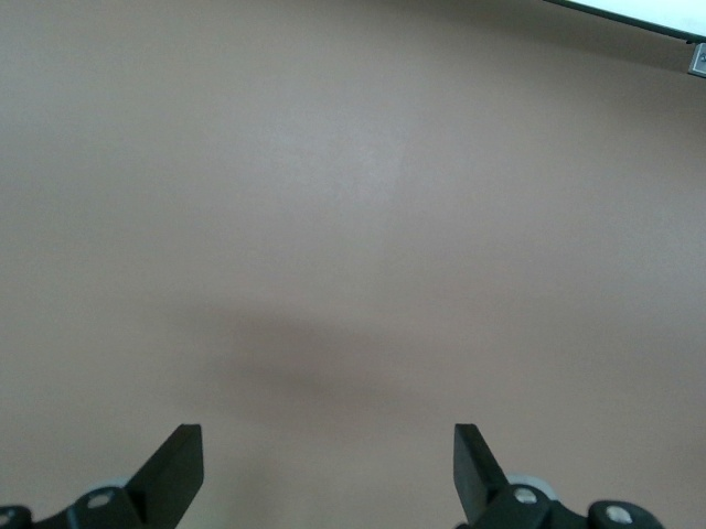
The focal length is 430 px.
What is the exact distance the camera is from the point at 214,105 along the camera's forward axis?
0.60 m

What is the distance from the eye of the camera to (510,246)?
0.64 metres

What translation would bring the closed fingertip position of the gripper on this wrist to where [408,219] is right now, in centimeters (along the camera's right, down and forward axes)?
(8.7, -13.5, 46.2)

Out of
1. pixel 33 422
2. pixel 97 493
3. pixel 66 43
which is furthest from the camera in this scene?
pixel 33 422

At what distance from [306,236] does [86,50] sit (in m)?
0.40

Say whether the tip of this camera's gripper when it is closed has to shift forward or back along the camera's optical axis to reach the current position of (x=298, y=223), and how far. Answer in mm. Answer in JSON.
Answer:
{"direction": "forward", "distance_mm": 457}

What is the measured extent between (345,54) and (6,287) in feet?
1.95

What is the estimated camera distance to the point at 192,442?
0.14 meters

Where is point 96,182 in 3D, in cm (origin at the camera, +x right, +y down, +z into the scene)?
(-37.1, -12.4, 60.5)

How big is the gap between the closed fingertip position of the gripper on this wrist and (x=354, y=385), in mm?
497

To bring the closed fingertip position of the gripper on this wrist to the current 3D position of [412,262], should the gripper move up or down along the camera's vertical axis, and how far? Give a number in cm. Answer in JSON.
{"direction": "up", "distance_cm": 7.2}

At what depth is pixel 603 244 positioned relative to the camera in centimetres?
64.1

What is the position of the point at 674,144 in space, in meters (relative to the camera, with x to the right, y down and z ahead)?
(0.472, -0.185, 0.629)

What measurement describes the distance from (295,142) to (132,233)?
26.8cm

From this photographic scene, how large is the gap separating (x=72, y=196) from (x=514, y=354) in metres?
0.69

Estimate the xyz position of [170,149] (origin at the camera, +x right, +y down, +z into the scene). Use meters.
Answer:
(-0.264, -0.171, 0.605)

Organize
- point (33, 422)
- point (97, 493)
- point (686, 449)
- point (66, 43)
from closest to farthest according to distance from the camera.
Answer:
1. point (97, 493)
2. point (66, 43)
3. point (33, 422)
4. point (686, 449)

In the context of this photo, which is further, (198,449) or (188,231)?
(188,231)

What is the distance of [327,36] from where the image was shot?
1.957ft

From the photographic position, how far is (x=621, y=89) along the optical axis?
0.62 m

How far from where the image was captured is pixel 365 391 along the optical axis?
0.65 metres

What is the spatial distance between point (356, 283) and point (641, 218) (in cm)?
44.0

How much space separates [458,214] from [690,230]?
35.8cm

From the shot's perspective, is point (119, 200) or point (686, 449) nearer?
point (119, 200)

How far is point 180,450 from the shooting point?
0.13m

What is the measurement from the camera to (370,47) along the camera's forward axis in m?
0.60

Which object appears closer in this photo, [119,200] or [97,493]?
[97,493]
